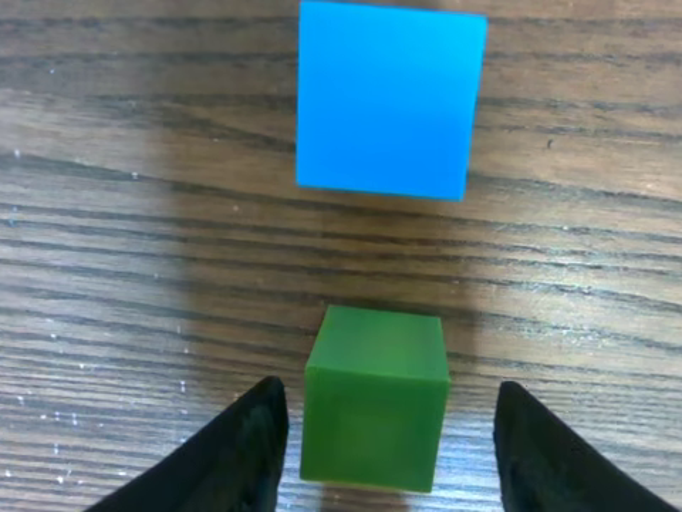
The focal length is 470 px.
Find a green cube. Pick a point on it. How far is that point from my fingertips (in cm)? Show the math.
Where the fingertips would meet: pixel (388, 404), depth ≈ 9.9 cm
Green cube: pixel (378, 370), depth ≈ 8.5 cm
Forward = object depth − fingertip depth = 8.5 − 9.9 = -1.4 cm
Right of the fingertips ≈ -0.2 cm
Down from the fingertips ≈ -1.1 cm
Total distance = √(forward² + right² + down²) = √((-1.4)² + (-0.2)² + (-1.1)²) = 1.8 cm
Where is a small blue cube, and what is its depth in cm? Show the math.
Pixel: (391, 59)
Edges: (298, 92), (475, 108)
Apparent size = √((475 − 298)² + (108 − 92)²) = 178 px
True size ≈ 2.7 cm
Distance = focal length × true size ÷ apparent size = 470 × 2.7 ÷ 178 = 7.1 cm
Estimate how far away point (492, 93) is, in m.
0.095
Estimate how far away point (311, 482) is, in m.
0.065
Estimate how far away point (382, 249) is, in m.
0.104
